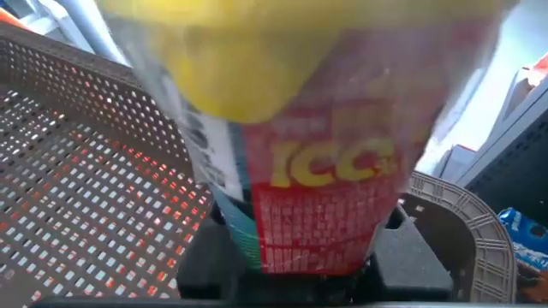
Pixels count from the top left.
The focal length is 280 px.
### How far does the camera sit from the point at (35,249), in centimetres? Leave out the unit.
21.9

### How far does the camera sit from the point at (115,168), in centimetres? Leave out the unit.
25.5

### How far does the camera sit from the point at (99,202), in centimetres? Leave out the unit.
23.7

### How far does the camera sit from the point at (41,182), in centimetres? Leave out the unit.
25.2

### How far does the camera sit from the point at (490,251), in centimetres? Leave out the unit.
13.5

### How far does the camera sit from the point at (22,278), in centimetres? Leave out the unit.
20.5

